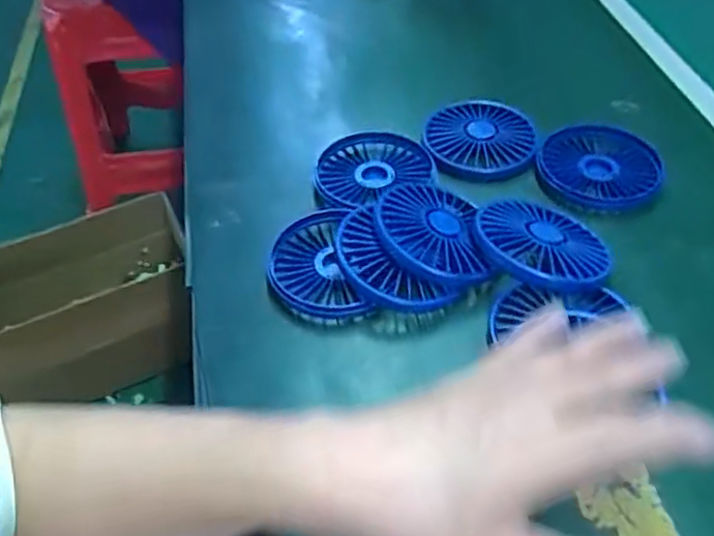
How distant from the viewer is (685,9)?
1.010 metres

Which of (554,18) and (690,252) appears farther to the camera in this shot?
(554,18)

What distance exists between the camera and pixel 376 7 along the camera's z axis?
719mm

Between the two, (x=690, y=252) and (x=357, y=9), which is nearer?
(x=690, y=252)

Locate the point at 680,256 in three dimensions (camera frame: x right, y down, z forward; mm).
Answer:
(211, -8, 430)

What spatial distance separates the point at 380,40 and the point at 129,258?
708 mm

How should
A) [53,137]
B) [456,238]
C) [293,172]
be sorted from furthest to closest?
1. [53,137]
2. [293,172]
3. [456,238]

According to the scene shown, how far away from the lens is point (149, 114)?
161.4cm

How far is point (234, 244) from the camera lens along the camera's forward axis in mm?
450

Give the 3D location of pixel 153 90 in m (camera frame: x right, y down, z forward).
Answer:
(-0.477, -0.416, 1.543)

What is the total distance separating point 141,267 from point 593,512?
3.534 feet

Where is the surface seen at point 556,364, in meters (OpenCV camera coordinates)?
(0.085, 0.041, 0.281)

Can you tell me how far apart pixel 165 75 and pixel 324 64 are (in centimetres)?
100.7

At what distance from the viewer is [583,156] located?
19.48 inches

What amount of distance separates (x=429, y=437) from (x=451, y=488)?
1.9cm

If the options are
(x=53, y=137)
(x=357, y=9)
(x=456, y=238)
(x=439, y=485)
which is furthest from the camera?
(x=53, y=137)

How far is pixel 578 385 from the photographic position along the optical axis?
27.0 cm

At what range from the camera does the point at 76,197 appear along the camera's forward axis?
1518 millimetres

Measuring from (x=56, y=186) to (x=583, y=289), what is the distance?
1.420m

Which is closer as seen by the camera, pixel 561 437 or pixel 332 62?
pixel 561 437

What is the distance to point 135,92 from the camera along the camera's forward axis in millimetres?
1560

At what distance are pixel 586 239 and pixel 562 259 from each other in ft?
0.105

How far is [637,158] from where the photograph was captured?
487 millimetres
